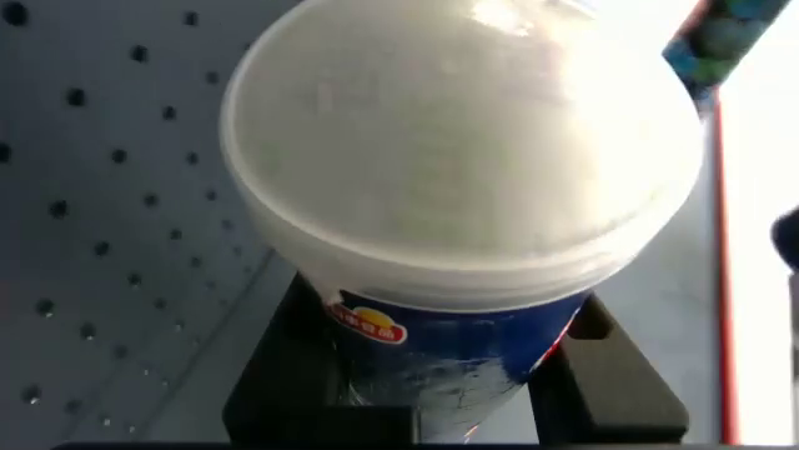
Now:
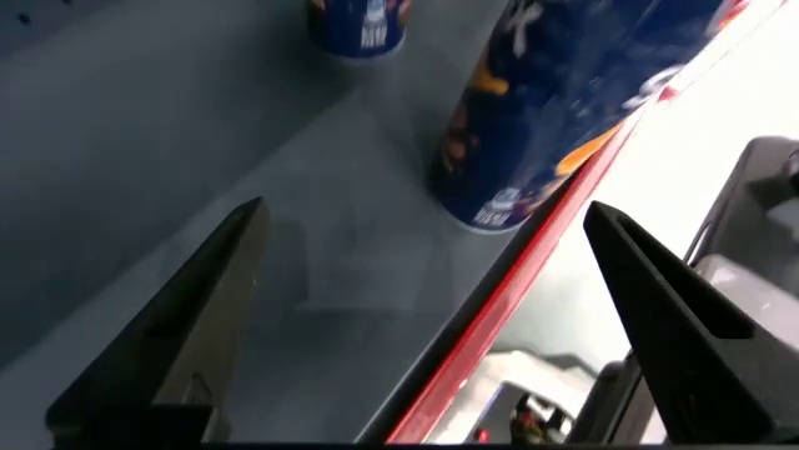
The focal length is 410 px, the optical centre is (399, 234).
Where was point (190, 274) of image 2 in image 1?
on the gripper
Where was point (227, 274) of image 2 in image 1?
on the gripper
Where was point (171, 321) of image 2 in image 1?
on the gripper
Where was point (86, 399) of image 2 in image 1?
on the gripper
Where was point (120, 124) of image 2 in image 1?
out of view
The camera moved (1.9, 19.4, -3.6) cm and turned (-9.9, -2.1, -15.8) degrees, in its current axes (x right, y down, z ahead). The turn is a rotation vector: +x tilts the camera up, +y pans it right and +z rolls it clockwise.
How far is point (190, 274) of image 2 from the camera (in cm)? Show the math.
In image 1: it moves with the camera, so can't triangulate
Depth: about 8.9 cm
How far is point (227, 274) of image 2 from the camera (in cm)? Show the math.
In image 1: it moves with the camera, so can't triangulate
Depth: about 9.3 cm
